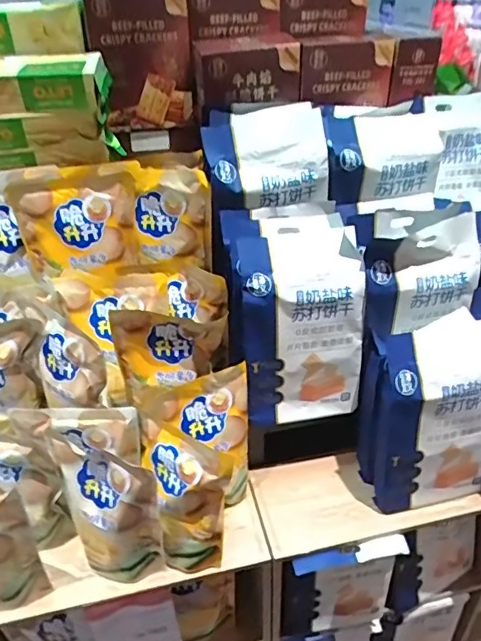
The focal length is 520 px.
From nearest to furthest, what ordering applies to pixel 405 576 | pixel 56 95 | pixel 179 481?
pixel 179 481, pixel 56 95, pixel 405 576

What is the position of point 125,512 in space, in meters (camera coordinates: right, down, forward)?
(-0.173, 0.289, 0.776)

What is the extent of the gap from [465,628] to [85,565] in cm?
106.7

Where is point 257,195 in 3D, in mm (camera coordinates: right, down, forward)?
(30, -222, 917)

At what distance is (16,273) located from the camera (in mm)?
932

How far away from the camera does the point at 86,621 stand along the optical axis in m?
0.86

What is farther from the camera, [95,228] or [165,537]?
[95,228]

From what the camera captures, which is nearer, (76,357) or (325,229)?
(76,357)

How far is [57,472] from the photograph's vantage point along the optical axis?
836 millimetres

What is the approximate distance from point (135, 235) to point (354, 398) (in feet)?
1.67

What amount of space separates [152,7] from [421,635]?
5.010 feet

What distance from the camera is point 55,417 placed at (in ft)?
2.67

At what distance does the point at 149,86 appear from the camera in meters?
1.05

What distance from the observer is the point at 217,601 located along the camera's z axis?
39.59 inches

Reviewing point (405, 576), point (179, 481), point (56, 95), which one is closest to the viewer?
point (179, 481)

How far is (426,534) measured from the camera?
102.5cm

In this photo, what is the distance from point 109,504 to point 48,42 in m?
0.87

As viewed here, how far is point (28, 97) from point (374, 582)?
3.631 feet

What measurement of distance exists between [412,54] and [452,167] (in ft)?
0.82

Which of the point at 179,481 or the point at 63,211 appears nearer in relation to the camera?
the point at 179,481

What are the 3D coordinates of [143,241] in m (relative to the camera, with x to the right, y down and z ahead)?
(-0.181, -0.147, 0.964)

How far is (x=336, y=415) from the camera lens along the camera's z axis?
0.98 meters

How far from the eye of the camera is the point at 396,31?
129.6 cm
